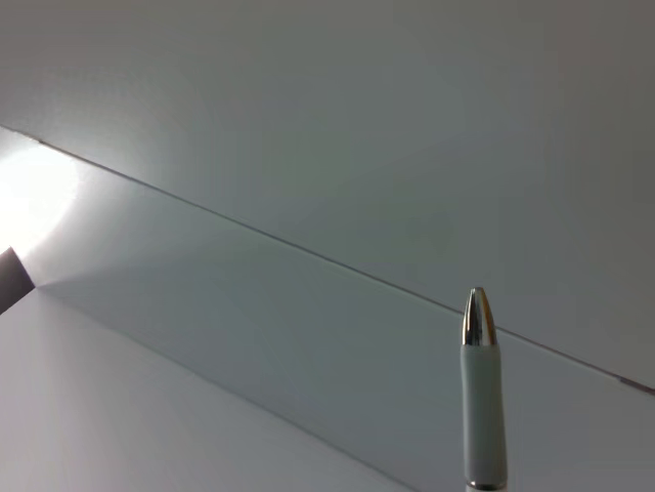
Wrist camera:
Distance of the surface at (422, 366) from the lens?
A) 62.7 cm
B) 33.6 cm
A
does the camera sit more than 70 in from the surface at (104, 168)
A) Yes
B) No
B
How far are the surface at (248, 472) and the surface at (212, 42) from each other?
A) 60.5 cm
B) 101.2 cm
A
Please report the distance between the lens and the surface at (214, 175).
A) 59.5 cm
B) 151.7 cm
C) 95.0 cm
A
